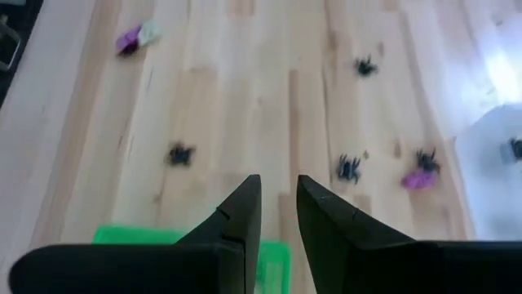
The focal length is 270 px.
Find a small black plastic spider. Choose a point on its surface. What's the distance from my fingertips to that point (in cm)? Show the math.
Where the fingertips would meet: pixel (283, 190), depth ~ 10.9 cm
Small black plastic spider: pixel (348, 172), depth ~ 28.8 cm
Forward = object depth - fingertip depth = 28.8 - 10.9 = 17.9 cm
Right of the fingertips ~ 8.9 cm
Down from the fingertips ~ 1.2 cm
Straight-line distance = sqrt(forward**2 + right**2 + down**2) = sqrt(17.9**2 + 8.9**2 + 1.2**2) = 20.0 cm
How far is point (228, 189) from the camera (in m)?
0.274
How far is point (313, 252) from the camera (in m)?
0.085
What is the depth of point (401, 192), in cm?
28.7
